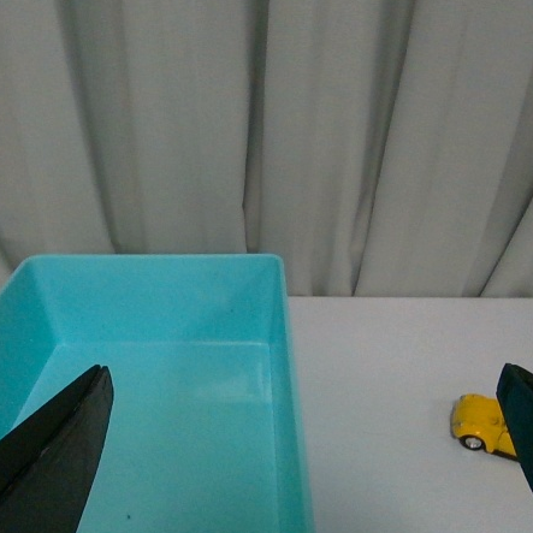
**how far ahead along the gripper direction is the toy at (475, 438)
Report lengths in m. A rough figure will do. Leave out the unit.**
0.18

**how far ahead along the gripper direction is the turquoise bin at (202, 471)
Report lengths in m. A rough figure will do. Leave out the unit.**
0.16

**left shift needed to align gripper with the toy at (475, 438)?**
nope

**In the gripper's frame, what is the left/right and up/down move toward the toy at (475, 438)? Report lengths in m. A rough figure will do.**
right 0.17; down 0.24

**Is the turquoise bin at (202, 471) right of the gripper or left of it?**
left

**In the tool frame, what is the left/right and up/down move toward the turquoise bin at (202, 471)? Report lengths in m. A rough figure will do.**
left 0.05; down 0.25

